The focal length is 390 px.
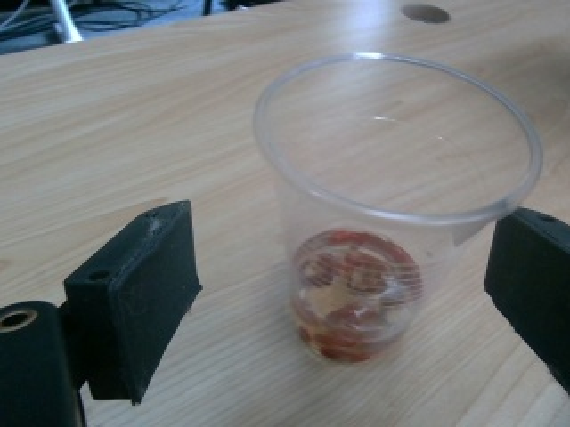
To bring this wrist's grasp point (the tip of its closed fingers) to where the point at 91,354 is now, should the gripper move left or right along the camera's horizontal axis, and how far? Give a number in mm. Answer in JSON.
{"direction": "left", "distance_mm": 50}

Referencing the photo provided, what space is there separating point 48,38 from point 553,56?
177.7cm

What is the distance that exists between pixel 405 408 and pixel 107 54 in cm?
31.0

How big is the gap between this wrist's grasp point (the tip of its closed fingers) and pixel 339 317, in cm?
3.5

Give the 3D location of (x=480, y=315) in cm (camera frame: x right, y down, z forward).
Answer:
(8.6, 4.5, 16.4)

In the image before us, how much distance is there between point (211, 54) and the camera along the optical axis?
30.7 centimetres

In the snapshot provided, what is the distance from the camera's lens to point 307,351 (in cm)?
15.4

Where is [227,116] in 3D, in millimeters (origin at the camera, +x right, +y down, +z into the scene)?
(-37, -63, 254)

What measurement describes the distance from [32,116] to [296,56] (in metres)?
0.19

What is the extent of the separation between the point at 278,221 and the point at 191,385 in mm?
85

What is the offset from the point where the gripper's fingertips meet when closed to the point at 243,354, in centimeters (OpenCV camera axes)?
(-3.2, 4.8, 4.0)

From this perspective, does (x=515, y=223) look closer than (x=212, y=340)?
Yes

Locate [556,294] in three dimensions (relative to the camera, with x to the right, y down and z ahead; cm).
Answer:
(5.5, 1.6, 7.4)

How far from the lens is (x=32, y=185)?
21.0 centimetres

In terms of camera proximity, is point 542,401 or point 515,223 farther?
point 542,401

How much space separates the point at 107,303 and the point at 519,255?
0.09 meters

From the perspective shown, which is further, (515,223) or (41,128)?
(41,128)

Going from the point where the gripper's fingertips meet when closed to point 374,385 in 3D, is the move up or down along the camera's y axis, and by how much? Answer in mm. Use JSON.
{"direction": "down", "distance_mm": 58}

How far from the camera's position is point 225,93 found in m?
0.27

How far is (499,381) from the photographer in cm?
14.6

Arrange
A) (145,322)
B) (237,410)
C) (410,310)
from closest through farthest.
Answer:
(145,322)
(410,310)
(237,410)

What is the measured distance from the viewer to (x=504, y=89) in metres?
0.29

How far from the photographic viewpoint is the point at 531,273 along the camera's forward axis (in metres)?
0.08

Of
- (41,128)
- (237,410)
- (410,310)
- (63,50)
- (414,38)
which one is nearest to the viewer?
(410,310)

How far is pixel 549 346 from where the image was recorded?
0.08 meters

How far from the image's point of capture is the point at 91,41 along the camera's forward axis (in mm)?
314
